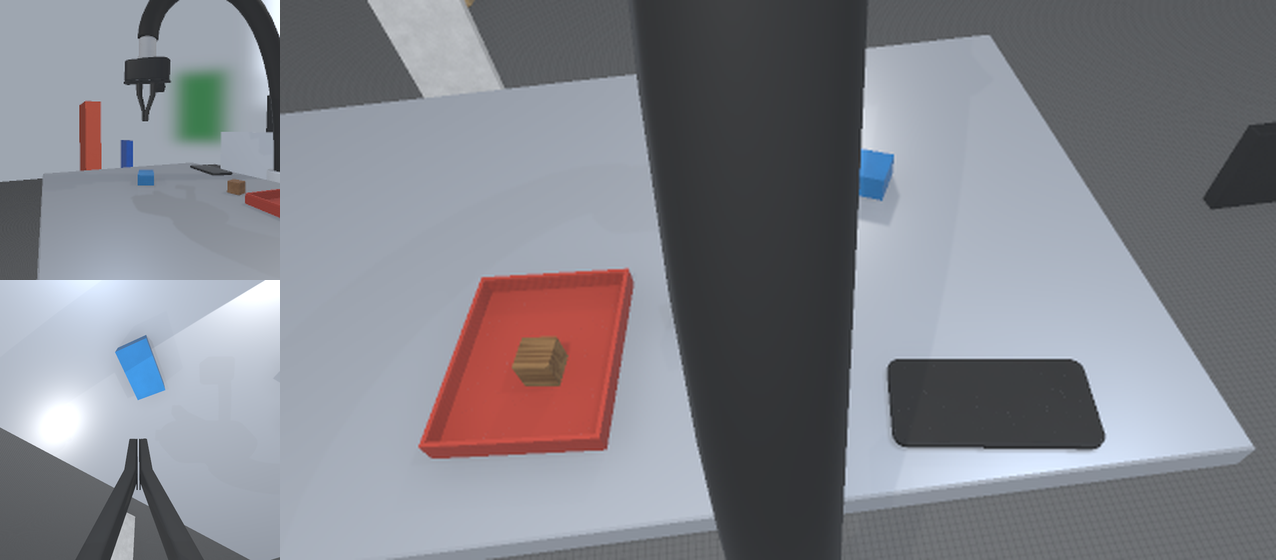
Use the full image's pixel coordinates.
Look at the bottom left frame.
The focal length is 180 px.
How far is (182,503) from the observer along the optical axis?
44.6cm

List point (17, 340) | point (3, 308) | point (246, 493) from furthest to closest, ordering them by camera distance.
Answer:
point (246, 493), point (17, 340), point (3, 308)

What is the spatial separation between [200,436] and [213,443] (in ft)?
0.107

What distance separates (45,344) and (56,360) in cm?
2.4

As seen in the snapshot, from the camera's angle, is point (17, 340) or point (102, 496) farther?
point (102, 496)

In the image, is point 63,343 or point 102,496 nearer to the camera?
point 63,343

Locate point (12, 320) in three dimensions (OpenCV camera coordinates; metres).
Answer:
(-0.167, -0.130, 0.233)

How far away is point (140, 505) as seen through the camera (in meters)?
2.075

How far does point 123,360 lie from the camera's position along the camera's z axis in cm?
23.1

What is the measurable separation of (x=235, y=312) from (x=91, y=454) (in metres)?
0.328

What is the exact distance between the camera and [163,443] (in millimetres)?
340

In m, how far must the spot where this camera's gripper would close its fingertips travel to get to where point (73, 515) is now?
2.549

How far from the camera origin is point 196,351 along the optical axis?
248mm

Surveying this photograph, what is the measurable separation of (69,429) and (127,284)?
0.243 m

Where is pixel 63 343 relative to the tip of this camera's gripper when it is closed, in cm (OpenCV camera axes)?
(-10.4, -12.5, 12.0)

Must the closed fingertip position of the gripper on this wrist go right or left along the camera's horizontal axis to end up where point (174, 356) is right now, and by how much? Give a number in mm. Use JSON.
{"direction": "right", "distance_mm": 50}

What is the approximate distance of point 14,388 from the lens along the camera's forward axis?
0.938 feet

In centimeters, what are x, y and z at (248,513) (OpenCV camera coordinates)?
(28.1, 24.3, 46.2)

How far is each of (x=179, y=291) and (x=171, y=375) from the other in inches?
4.03

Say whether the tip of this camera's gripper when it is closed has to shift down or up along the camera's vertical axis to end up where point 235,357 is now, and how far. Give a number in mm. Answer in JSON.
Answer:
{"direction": "up", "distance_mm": 107}

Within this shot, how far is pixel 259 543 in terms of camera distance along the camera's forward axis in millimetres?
549

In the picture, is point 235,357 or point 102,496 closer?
point 235,357

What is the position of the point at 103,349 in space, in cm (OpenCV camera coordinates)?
(-5.1, -9.9, 24.9)

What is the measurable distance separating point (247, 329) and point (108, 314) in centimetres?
18.1

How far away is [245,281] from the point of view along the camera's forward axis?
204mm

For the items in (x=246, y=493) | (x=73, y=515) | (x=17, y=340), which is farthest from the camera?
(x=73, y=515)

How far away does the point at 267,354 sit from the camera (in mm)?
247
